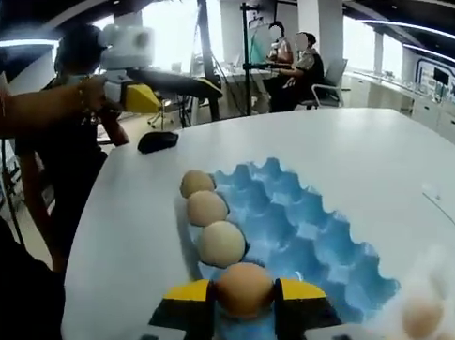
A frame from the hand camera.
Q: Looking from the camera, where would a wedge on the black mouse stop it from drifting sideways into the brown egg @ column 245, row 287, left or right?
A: Right
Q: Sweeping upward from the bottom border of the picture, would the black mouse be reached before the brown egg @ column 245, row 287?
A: No
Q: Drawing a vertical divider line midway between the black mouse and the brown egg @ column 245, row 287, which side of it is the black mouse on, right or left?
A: Left
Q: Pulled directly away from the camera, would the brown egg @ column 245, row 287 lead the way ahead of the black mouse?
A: No
